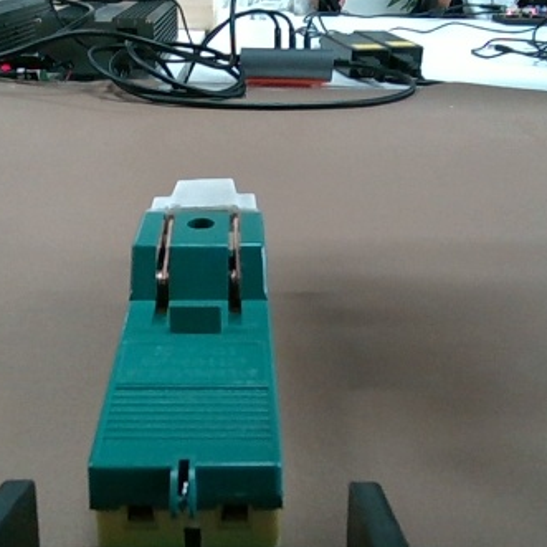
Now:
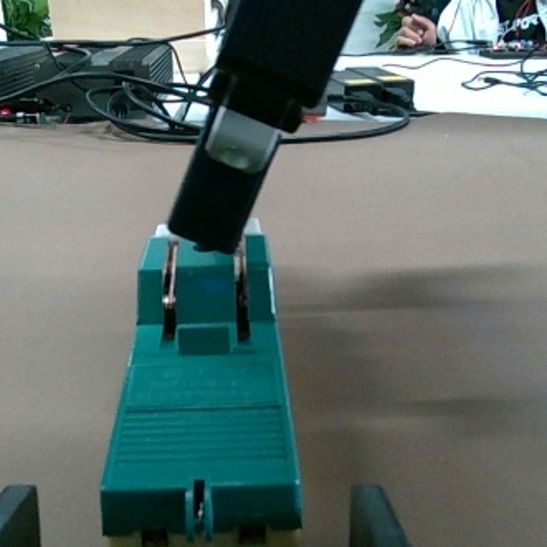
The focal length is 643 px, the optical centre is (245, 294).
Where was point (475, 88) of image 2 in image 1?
[485, 56]
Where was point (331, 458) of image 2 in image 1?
[316, 436]
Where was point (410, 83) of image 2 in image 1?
[419, 49]
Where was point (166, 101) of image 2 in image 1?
[169, 61]
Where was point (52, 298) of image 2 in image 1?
[48, 265]
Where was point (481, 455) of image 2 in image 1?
[464, 438]
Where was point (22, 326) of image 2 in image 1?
[18, 293]
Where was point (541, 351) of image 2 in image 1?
[530, 335]
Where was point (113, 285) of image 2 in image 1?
[109, 253]
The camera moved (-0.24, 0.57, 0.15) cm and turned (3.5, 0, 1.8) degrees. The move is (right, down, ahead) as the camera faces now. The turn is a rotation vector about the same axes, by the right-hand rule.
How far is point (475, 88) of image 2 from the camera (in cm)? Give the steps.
In image 1: (485, 56)
Lens distortion: small
With the camera's turn undone = (485, 56) rotated by (-3.5, 0, -1.8) degrees = (473, 93)
Parallax in y = 93 - 88 = 5 px, too small to triangulate
Estimated depth ~ 86.2 cm
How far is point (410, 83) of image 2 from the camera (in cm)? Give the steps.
In image 1: (419, 49)
Lens distortion: small
With the camera's turn undone = (419, 49) rotated by (-3.5, 0, -1.8) degrees = (408, 88)
Parallax in y = 88 - 83 = 5 px, too small to triangulate
Estimated depth ~ 73.7 cm
